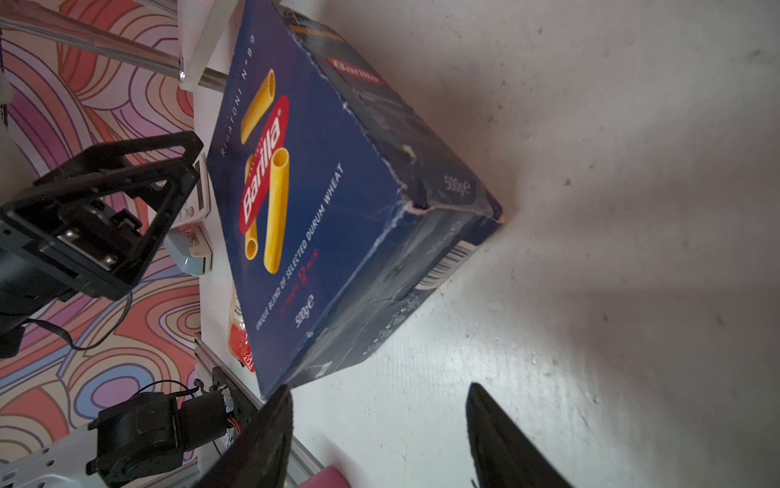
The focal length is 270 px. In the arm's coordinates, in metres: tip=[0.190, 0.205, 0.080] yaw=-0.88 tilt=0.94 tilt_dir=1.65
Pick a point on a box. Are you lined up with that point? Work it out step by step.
Box: pixel (356, 210)
Going straight down, the gripper lands at: (470, 349)
Gap right in the picture ≈ -0.004 m
Gap up in the picture ≈ 0.061 m
Picture right, in the arm's axes = (cos(yaw), sin(yaw)) = (cos(-0.88), sin(-0.88)) = (0.637, -0.771)
Picture up, in the arm's axes = (-sin(yaw), cos(yaw)) = (0.771, 0.637)
Move = gap right · picture right + gap up · picture up = -0.004 · (0.637, -0.771) + 0.061 · (0.771, 0.637) = (0.044, 0.042) m
Goal = tip + move = (0.190, 0.205) + (0.044, 0.042) = (0.234, 0.247) m
Distance to move = √(0.044² + 0.042²) = 0.061 m
Lined up (within 0.02 m)? 0.061 ≥ 0.02, so no
